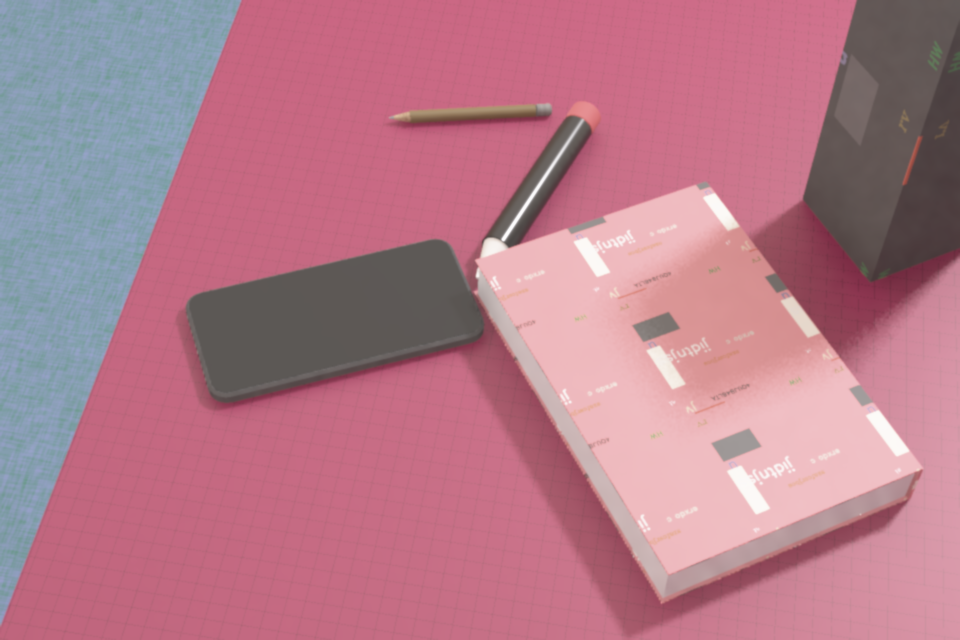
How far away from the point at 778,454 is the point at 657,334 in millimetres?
92

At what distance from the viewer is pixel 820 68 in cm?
103.2

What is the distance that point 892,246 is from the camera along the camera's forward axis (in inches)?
35.60

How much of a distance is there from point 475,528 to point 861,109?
11.85 inches

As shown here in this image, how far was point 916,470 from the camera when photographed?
2.668ft

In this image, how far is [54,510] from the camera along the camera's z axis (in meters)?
0.815

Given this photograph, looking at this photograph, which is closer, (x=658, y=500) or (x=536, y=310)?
(x=658, y=500)

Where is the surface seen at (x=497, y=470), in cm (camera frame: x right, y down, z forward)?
(0.9, 7.6, 83.8)

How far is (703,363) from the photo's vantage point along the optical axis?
2.789 ft

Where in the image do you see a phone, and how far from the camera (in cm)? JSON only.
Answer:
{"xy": [332, 319], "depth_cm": 88.5}

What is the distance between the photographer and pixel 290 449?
2.763 feet

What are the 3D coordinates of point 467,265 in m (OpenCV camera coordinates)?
(-0.007, -0.030, 0.923)

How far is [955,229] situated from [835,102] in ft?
0.338

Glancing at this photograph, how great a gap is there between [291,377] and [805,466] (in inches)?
10.47

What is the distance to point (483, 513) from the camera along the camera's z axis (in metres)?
0.822

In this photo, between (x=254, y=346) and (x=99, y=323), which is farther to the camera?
(x=99, y=323)

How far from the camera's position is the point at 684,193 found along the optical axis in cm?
92.4

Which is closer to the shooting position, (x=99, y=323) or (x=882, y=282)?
(x=882, y=282)

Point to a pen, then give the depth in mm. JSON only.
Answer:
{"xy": [475, 113], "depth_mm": 989}
